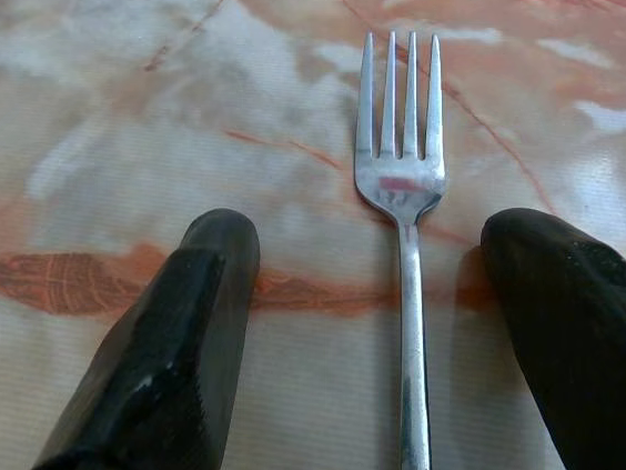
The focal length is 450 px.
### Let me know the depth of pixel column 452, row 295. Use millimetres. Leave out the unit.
101

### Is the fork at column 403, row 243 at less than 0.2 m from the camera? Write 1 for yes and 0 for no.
1

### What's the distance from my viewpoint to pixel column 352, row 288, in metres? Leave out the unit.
0.102

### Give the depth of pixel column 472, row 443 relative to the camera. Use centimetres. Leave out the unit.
8.5

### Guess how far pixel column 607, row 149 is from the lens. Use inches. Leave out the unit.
4.8

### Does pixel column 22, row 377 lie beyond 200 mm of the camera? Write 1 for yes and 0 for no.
0

